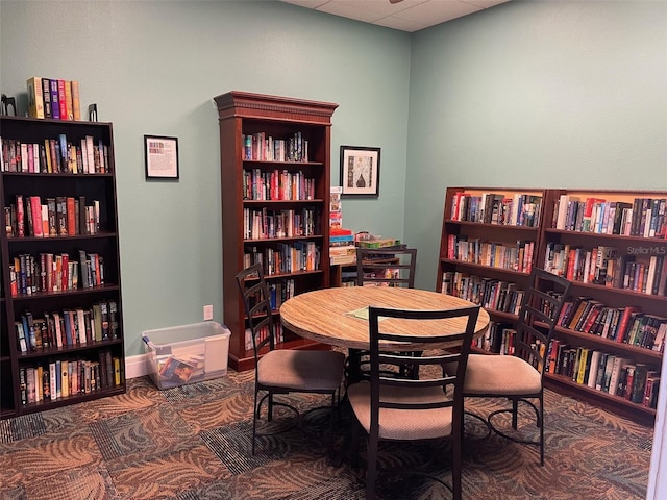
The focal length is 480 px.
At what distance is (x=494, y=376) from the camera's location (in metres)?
2.51

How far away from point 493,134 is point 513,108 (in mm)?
266

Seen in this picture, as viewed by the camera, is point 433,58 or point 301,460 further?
point 433,58

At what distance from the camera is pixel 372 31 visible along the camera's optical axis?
4.52 meters

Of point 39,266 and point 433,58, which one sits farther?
point 433,58

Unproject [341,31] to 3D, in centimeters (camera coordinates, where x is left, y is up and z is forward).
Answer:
(-7, 198, 432)

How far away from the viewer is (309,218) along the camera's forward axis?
4082 millimetres

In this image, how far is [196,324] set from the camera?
12.6 feet

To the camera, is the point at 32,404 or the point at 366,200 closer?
the point at 32,404

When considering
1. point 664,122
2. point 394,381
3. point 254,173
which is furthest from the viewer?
point 254,173

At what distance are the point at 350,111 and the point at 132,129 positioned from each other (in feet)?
6.56

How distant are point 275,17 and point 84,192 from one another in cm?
208

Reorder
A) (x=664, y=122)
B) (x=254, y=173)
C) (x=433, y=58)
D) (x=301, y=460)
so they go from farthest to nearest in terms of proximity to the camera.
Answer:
(x=433, y=58), (x=254, y=173), (x=664, y=122), (x=301, y=460)

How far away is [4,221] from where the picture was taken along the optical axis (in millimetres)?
2764

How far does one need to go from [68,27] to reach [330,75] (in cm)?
211

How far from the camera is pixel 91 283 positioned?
10.4ft

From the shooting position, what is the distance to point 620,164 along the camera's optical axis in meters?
3.23

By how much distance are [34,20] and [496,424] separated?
384 cm

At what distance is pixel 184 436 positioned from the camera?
278 centimetres

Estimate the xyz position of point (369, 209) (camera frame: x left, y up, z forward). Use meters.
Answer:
(-0.36, 0.40, 4.80)

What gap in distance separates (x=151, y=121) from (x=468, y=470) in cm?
308

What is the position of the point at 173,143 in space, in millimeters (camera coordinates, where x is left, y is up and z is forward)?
(1199, 801, 3566)

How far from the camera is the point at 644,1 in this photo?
304cm
